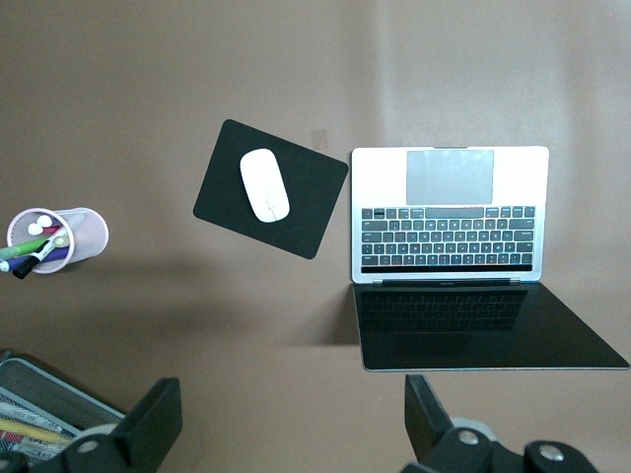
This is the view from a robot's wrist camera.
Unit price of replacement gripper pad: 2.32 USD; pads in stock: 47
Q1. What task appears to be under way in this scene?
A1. The robot appears to be arranging or tidying items on a desk, although no object is clearly being grasped.

Q2. What's the camera's distance to point (319, 246)? Reply in plain English.
A2. The camera is 0.608m from point (319, 246).

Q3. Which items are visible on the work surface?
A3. A laptop, a mouse, a mouse pad, a cup of markers, and a mesh container holding pens or similar items.

Q4. How far is point (423, 339) from me, looking through this camera? Reply in plain English.
A4. It's 0.473m away.

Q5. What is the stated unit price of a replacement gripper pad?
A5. The stated unit price of a replacement gripper pad is 2.32 USD.

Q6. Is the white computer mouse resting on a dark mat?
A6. Yes, it is.

Q7. How far off is the laptop @ (450, 212) from whoever took this picture? Reply in plain English.
A7. Roughly 0.594m from the viewpoint.

